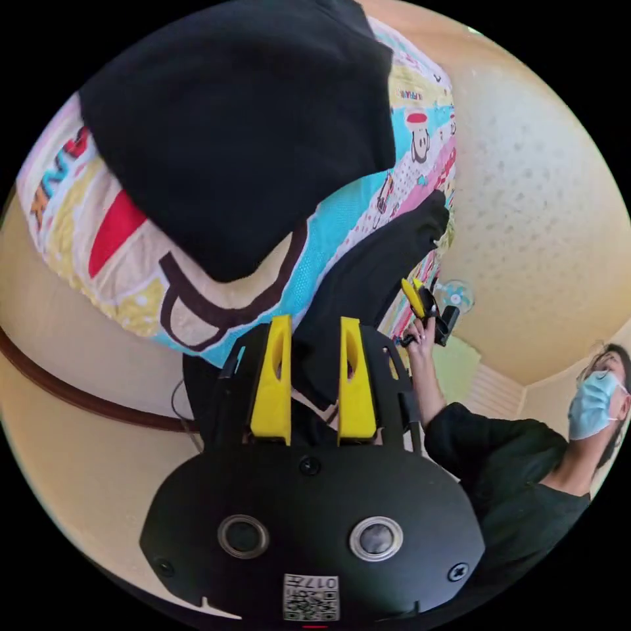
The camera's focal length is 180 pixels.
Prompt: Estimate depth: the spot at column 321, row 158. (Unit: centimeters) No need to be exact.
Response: 13

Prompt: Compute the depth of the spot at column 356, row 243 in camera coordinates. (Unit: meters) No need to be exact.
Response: 0.31

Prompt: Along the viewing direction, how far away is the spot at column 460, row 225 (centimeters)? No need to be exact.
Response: 126

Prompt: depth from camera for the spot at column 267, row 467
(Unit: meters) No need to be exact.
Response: 0.04

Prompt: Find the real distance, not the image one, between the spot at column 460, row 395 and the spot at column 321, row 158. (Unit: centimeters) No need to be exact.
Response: 301

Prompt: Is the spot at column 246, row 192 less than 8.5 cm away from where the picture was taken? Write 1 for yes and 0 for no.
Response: 0

